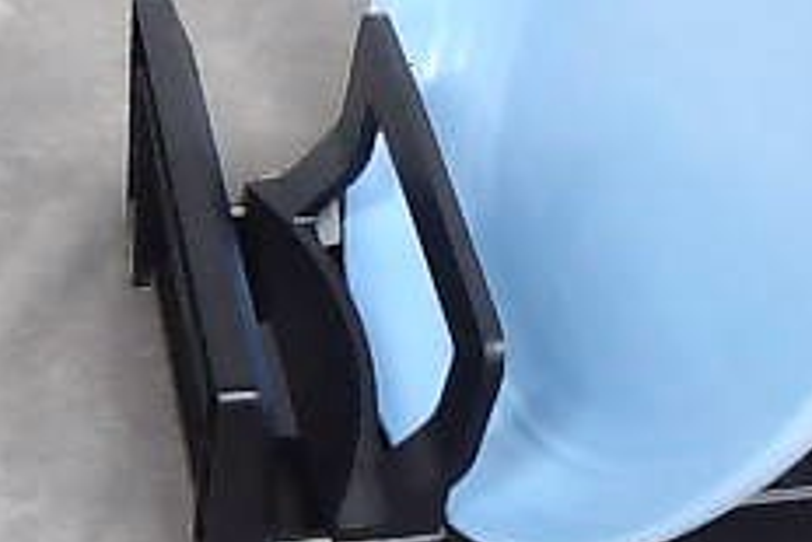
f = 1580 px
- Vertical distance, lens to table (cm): 29.2
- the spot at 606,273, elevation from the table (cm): 5.8
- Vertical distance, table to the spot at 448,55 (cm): 5.3
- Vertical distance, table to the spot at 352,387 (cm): 2.6
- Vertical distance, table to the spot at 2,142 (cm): 0.0
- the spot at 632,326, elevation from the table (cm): 5.9
